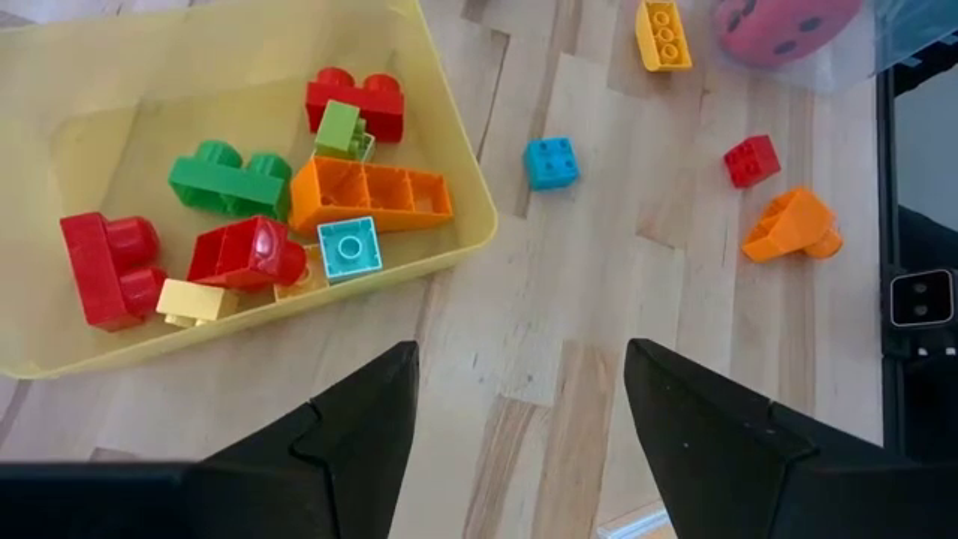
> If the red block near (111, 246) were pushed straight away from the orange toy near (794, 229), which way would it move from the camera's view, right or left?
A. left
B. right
A
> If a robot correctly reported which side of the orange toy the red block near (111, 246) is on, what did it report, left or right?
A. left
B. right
A
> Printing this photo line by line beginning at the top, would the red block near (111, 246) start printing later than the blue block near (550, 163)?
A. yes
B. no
A
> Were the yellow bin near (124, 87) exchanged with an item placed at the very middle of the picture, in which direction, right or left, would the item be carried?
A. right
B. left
B
